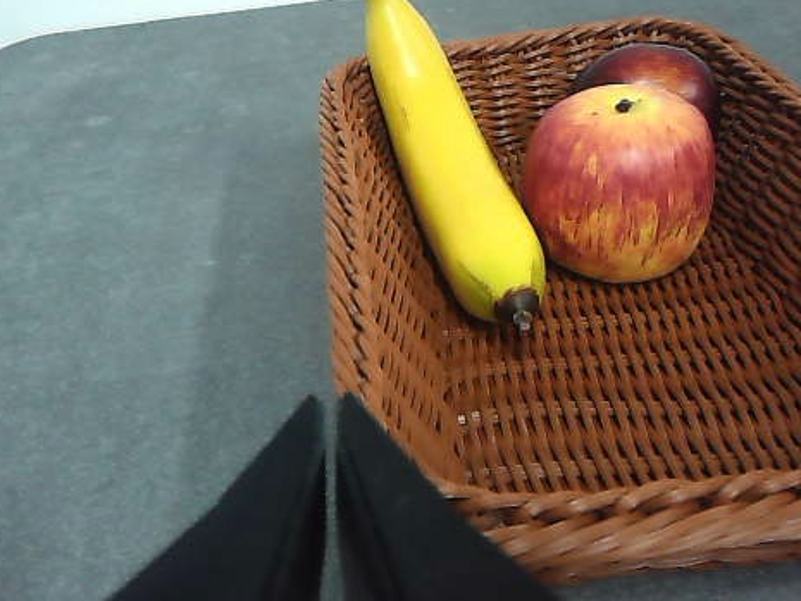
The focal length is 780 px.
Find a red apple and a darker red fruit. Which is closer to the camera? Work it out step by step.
Red apple: at (619, 181), depth ≈ 27.7 cm
Darker red fruit: at (651, 69), depth ≈ 32.7 cm
Depths: 27.7 < 32.7
Closer: red apple
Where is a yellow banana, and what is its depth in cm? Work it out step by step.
Position in the image: (445, 154)
Edges: (396, 158), (475, 118)
Size in the image = √((475 - 396)² + (158 - 118)²) = 89 px
Physical size ≈ 3.8 cm
Distance from the camera = focal length × physical size / size in the image = 780 × 3.8 / 89 = 33.3 cm
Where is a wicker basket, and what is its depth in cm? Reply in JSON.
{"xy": [629, 419], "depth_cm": 25.6}
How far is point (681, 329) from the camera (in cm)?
28.8
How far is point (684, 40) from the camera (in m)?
0.382
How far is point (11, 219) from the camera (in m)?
0.429
